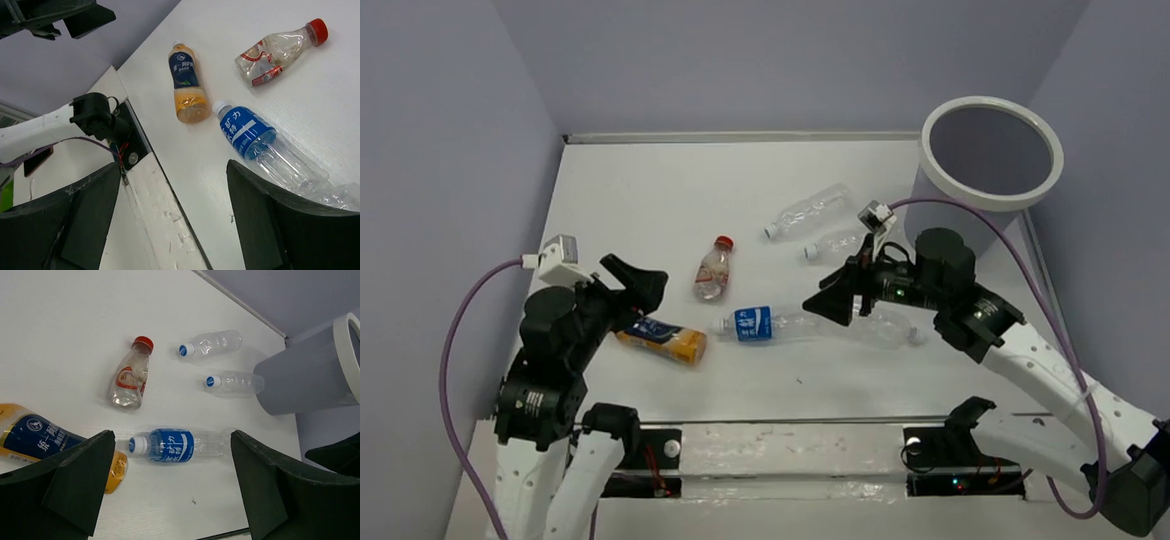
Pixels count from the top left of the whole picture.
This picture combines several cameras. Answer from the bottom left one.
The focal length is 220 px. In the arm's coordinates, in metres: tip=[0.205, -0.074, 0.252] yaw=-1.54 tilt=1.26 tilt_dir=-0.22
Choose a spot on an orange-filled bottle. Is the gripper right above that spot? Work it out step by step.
Orange-filled bottle: at (34, 438)
Spot straight below the gripper: (79, 454)
Gap right in the image ≈ -0.067 m
Gap up in the image ≈ 0.012 m
Image right, in the arm's axes = (cos(yaw), sin(yaw)) = (cos(-1.54), sin(-1.54)) = (0.031, -1.000)
Image up, in the arm's axes = (-sin(yaw), cos(yaw)) = (1.000, 0.031)
Move = gap right × image right + gap up × image up = -0.067 × (0.031, -1.000) + 0.012 × (1.000, 0.031) = (0.010, 0.067) m
Target = tip + move = (0.205, -0.074) + (0.010, 0.067) = (0.215, -0.007) m
Distance to move = √(0.010² + 0.067²) = 0.068 m
Lined up (within 0.02 m)? 0.068 ≥ 0.02, so no
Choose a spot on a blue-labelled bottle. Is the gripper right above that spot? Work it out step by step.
Blue-labelled bottle: at (171, 445)
Spot straight below the gripper: (79, 454)
Gap right in the image ≈ 0.135 m
Gap up in the image ≈ 0.018 m
Image right, in the arm's axes = (cos(yaw), sin(yaw)) = (cos(-1.54), sin(-1.54)) = (0.031, -1.000)
Image up, in the arm's axes = (-sin(yaw), cos(yaw)) = (1.000, 0.031)
Move = gap right × image right + gap up × image up = 0.135 × (0.031, -1.000) + 0.018 × (1.000, 0.031) = (0.022, -0.134) m
Target = tip + move = (0.205, -0.074) + (0.022, -0.134) = (0.227, -0.208) m
Distance to move = √(0.022² + (-0.134)²) = 0.136 m
Lined up (within 0.02 m)? 0.136 ≥ 0.02, so no
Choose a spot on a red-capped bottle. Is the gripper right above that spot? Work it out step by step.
Red-capped bottle: at (130, 377)
Spot straight below the gripper: (79, 454)
Gap right in the image ≈ 0.054 m
Gap up in the image ≈ 0.127 m
Image right, in the arm's axes = (cos(yaw), sin(yaw)) = (cos(-1.54), sin(-1.54)) = (0.031, -1.000)
Image up, in the arm's axes = (-sin(yaw), cos(yaw)) = (1.000, 0.031)
Move = gap right × image right + gap up × image up = 0.054 × (0.031, -1.000) + 0.127 × (1.000, 0.031) = (0.129, -0.050) m
Target = tip + move = (0.205, -0.074) + (0.129, -0.050) = (0.334, -0.124) m
Distance to move = √(0.129² + (-0.050)²) = 0.138 m
Lined up (within 0.02 m)? 0.138 ≥ 0.02, so no
